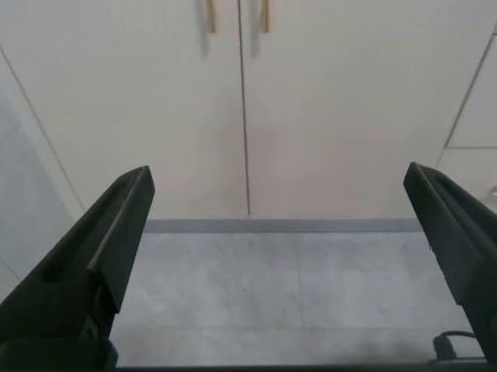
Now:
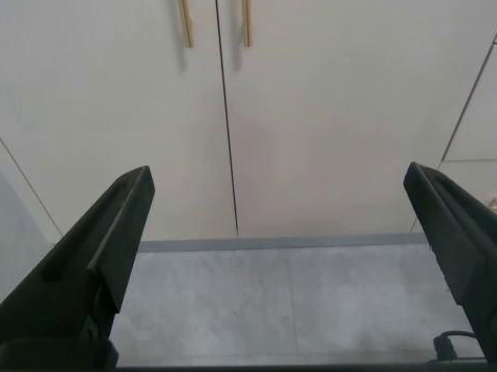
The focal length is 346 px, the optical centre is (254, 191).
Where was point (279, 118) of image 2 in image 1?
[292, 103]
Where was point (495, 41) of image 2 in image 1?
[495, 31]
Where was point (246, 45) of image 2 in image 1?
[265, 31]
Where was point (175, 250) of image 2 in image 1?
[189, 232]
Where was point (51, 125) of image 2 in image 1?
[82, 104]
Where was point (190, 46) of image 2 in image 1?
[213, 31]
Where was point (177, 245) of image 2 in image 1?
[191, 226]
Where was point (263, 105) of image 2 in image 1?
[278, 89]
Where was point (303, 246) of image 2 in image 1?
[311, 231]
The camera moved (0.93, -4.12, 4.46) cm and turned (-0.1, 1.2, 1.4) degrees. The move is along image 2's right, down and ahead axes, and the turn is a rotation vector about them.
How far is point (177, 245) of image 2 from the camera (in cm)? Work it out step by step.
Same point in image 1: (191, 226)
Lens distortion: small
With the camera's turn undone = (191, 226) rotated by (0.1, -1.2, -1.4) degrees = (184, 227)
Parallax in y = 227 - 245 = -18 px
Pixels from centre = 227 - 191 = 36 px
Depth = (focal length * move down - pixels from centre * move ahead) / parallax = (346 * (-4.12) - 36 * 4.46) / (-18) = (-1425.52 - 160.56) / (-18) = -1586.08 / (-18) = 88.1 cm
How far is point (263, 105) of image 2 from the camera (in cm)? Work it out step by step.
Same point in image 1: (278, 89)
Lens distortion: small
With the camera's turn undone = (278, 89) rotated by (0.1, -1.2, -1.4) degrees = (268, 88)
Parallax in y = 88 - 105 = -17 px
Pixels from centre = 88 - 191 = -103 px
Depth = (focal length * move down - pixels from centre * move ahead) / parallax = (346 * (-4.12) - (-103) * 4.46) / (-17) = (-1425.52 - (-459.38)) / (-17) = -966.14 / (-17) = 56.8 cm
